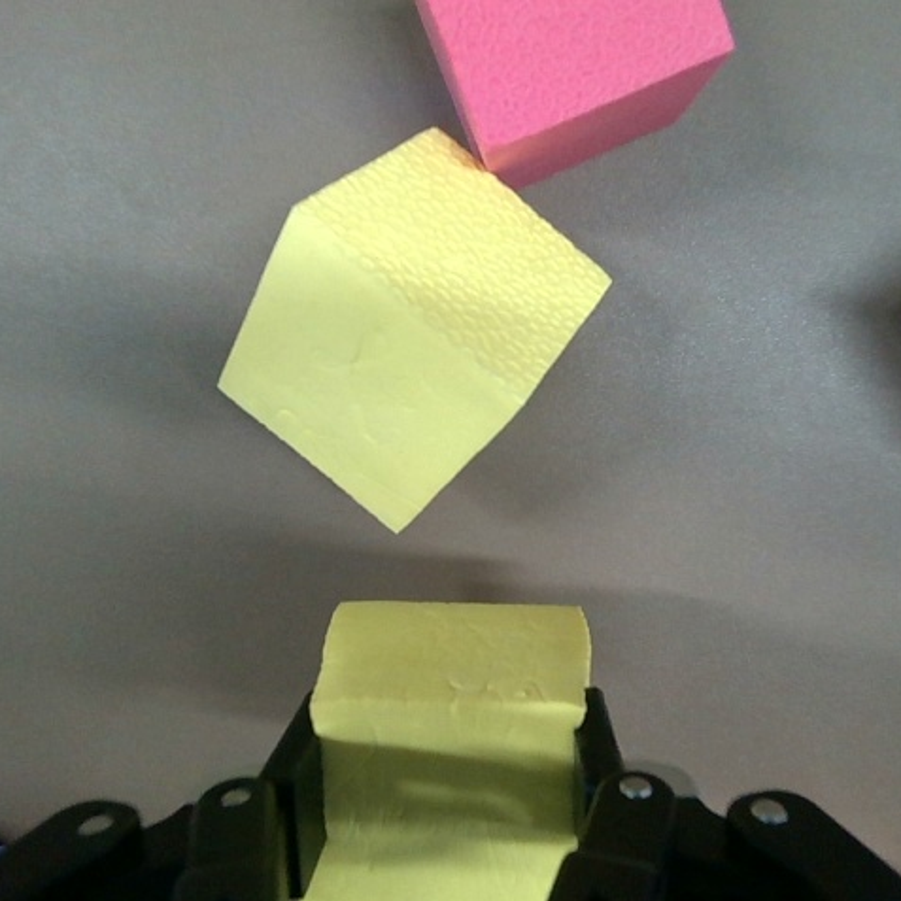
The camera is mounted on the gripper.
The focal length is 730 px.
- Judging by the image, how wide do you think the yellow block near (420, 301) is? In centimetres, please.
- 5.9 centimetres.
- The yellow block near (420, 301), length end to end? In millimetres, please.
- 83 millimetres.
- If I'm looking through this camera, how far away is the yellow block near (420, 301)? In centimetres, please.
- 14.8 centimetres.
